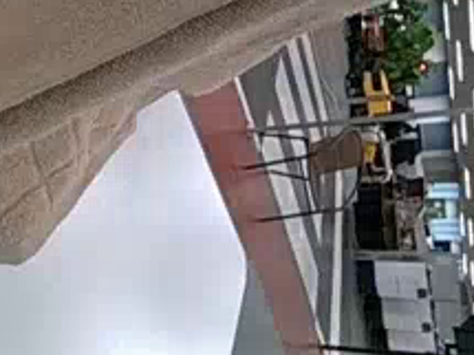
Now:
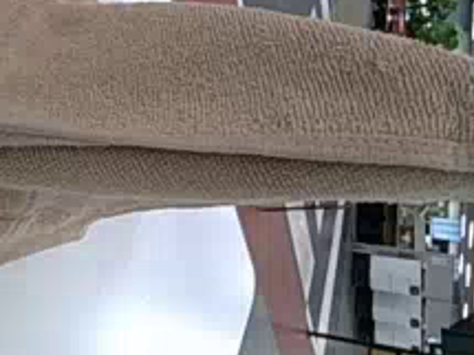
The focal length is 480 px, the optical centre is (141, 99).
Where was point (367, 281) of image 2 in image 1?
[373, 288]
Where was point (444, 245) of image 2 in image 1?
[446, 246]
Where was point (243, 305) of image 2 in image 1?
[236, 290]
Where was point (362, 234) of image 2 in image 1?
[363, 241]
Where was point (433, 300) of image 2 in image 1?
[441, 302]
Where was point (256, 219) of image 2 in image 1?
[254, 231]
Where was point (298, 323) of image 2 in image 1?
[309, 338]
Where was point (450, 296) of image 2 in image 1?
[458, 296]
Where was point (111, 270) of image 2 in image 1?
[67, 230]
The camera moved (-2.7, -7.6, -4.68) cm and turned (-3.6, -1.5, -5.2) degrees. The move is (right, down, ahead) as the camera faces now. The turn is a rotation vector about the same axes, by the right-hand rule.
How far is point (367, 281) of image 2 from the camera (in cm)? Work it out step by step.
Match in image 1: (373, 288)
Lens distortion: small
With the camera's turn undone = (373, 288) rotated by (3.6, 1.5, 5.2) degrees = (366, 276)
Shift in y = 276 − 281 = -5 px, too small to triangulate
Estimated depth ≈ 794.4 cm
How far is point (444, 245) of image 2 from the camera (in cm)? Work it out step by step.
Match in image 1: (446, 246)
Lens distortion: small
With the camera's turn undone = (446, 246) rotated by (3.6, 1.5, 5.2) degrees = (445, 243)
Shift in y = 243 − 245 = -2 px, too small to triangulate
Estimated depth ≈ 789.3 cm
